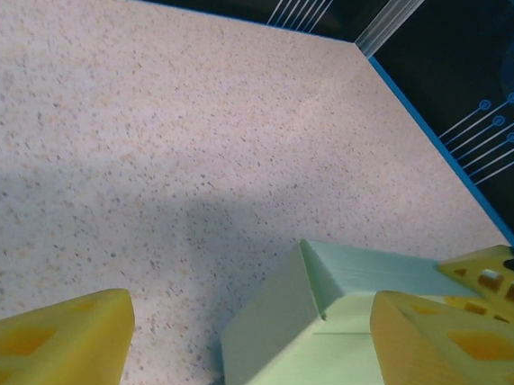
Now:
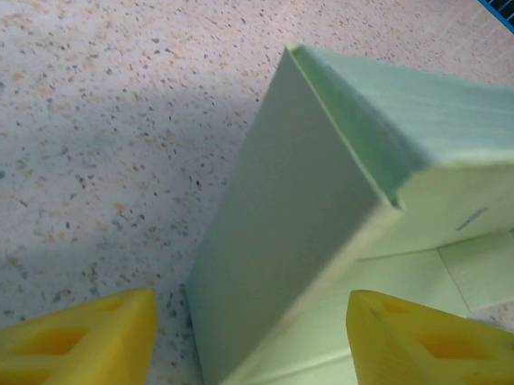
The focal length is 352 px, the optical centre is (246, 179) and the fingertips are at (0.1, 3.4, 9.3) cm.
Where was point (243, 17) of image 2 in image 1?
[259, 161]
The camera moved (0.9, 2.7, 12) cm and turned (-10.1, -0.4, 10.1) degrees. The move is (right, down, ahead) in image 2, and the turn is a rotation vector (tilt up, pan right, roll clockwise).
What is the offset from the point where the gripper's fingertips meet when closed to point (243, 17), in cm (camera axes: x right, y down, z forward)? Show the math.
Match in image 1: (259, 161)
Lens distortion: small
Without the rotation = (259, 161) rotated by (10.1, 0.4, -10.1) degrees = (253, 96)
Disparity in y = 96 - 17 = 79 px
Pixels from centre = 96 - 179 = -83 px
Depth = (focal length · move down - pixels from centre · move ahead) / disparity = (352 · 2.7 - (-83) · 12) / 79 = (950.4 - (-996)) / 79 = 1946.4 / 79 = 24.6 cm
Right of the camera = (x - centre x) · depth / focal length = (243 - 246) · 24.6 / 352 = -0.2 cm
Down from the camera = (y - centre y) · depth / focal length = (17 - 179) · 24.6 / 352 = -11.3 cm
From the fingertips = (right, down, depth) - fingertips = (-0.2, -11.3, 24.6) - (0.1, 3.4, 9.3) = (-0.3, -14.7, 15.3) cm
Between the fingers? no
